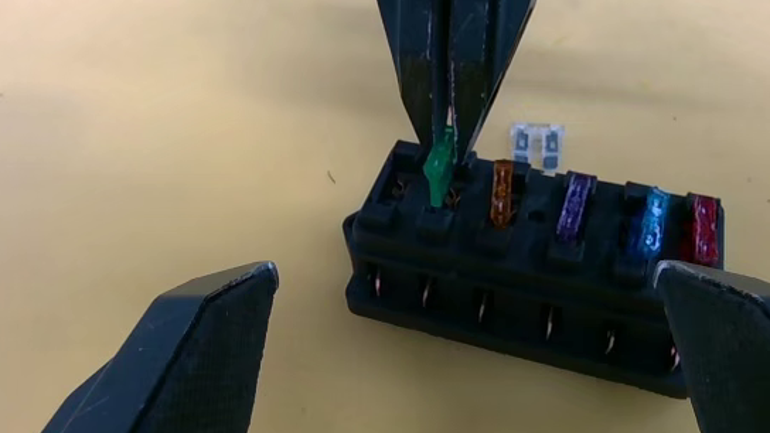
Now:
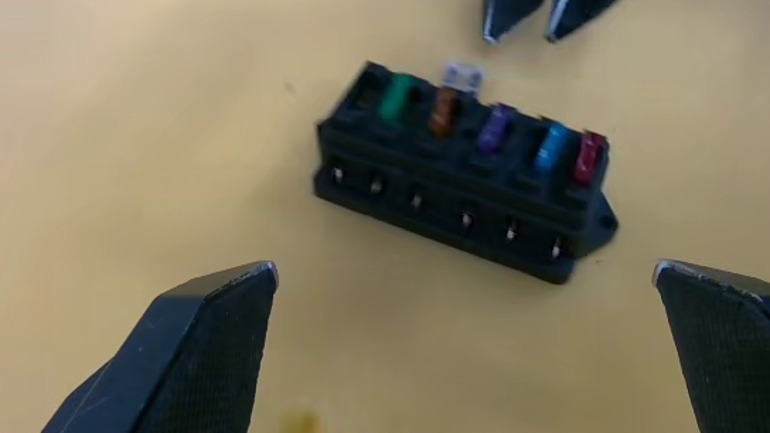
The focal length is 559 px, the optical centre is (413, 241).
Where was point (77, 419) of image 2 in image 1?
on the gripper
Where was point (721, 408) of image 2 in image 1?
on the gripper
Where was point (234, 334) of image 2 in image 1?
on the gripper
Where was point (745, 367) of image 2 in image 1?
on the gripper
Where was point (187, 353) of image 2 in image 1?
on the gripper
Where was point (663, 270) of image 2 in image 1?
on the gripper
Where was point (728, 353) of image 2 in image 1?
on the gripper
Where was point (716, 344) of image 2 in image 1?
on the gripper
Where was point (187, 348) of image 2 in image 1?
on the gripper
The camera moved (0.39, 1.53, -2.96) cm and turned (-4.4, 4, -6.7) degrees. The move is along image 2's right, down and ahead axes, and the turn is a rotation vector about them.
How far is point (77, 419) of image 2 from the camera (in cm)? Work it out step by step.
Match in image 1: it moves with the camera, so can't triangulate
Depth: about 5.7 cm
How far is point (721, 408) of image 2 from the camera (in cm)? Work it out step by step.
Match in image 1: it moves with the camera, so can't triangulate
Depth: about 8.2 cm
